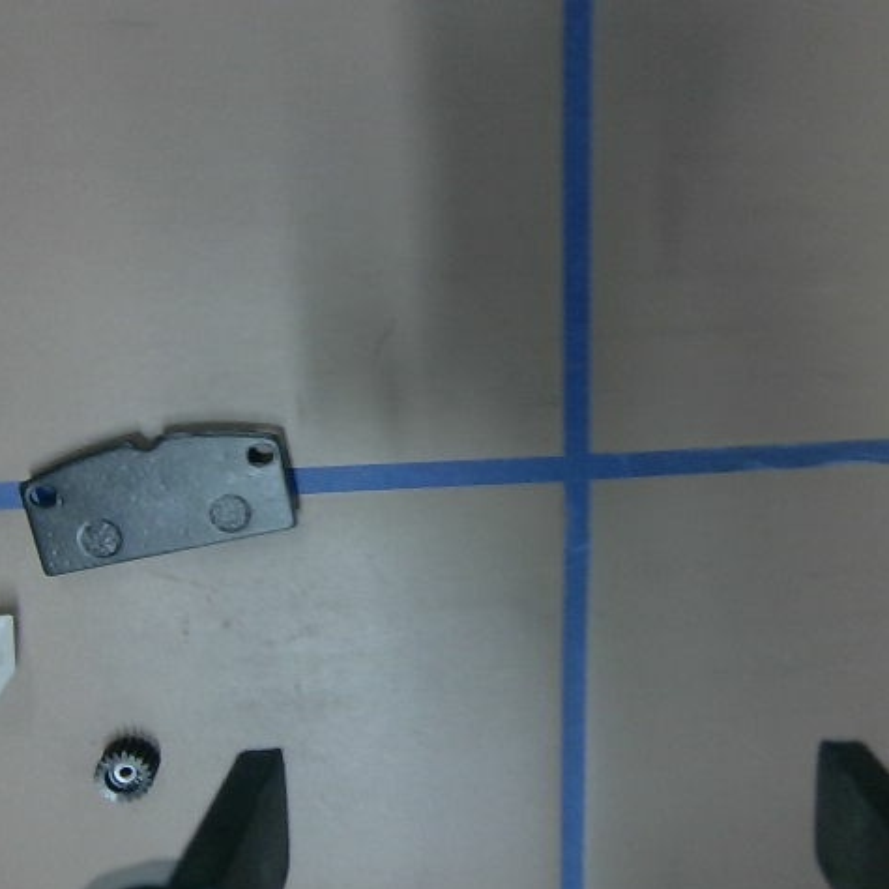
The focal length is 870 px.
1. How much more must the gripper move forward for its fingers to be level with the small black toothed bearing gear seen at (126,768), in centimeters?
16.3 cm
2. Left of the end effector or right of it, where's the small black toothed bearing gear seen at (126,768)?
left
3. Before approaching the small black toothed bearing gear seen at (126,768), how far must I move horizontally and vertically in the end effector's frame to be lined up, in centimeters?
left 14.9 cm / down 8.3 cm
